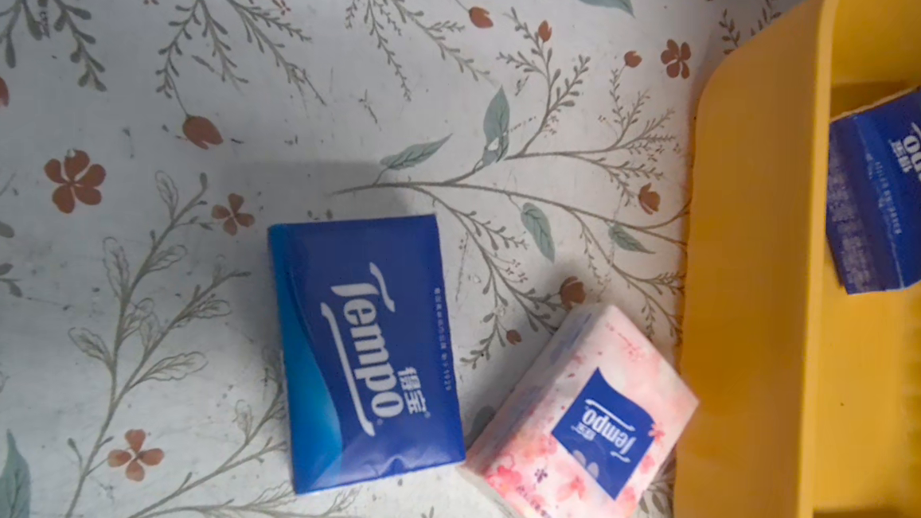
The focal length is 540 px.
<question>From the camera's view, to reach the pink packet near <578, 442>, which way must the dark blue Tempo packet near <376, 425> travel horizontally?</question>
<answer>right</answer>
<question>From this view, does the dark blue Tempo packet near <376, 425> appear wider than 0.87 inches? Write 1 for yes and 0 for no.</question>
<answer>1</answer>
